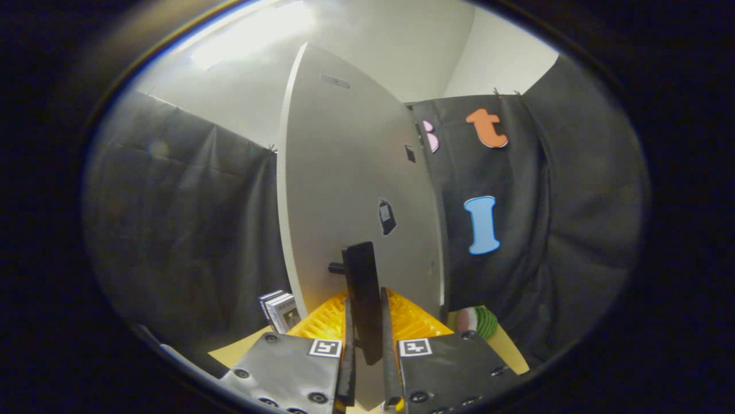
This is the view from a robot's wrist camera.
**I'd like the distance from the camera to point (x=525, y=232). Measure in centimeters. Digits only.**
67.3

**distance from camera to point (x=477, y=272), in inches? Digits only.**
31.4

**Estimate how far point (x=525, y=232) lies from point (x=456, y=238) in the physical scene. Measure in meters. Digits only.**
0.363

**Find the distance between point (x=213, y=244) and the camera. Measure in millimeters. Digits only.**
635

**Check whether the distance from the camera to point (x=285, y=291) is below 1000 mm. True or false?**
True

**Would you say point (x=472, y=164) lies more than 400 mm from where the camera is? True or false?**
True

